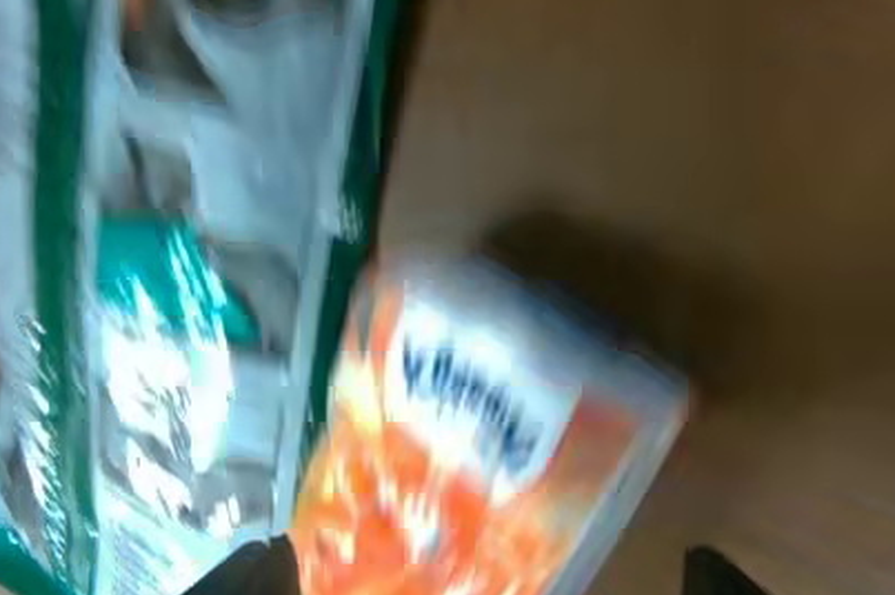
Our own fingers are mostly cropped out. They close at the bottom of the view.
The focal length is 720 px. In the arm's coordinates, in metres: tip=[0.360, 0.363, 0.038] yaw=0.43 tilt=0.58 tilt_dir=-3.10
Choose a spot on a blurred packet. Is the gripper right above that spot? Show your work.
Blurred packet: at (476, 478)
Spot straight below the gripper: (538, 520)
Error right in the image: about -0.011 m
Error up in the image: about 0.004 m
Image right, in the arm's axes = (cos(yaw), sin(yaw)) = (cos(0.43), sin(0.43)) = (0.909, 0.417)
Image up, in the arm's axes = (-sin(yaw), cos(yaw)) = (-0.417, 0.909)
Move = error right * image right + error up * image up = -0.011 * (0.909, 0.417) + 0.004 * (-0.417, 0.909) = (-0.012, -0.001) m
Goal = tip + move = (0.360, 0.363) + (-0.012, -0.001) = (0.348, 0.362) m
Distance to move = sqrt((-0.012)^2 + (-0.001)^2) = 0.012 m
Lined up (within 0.02 m)? 0.012 < 0.02, so yes
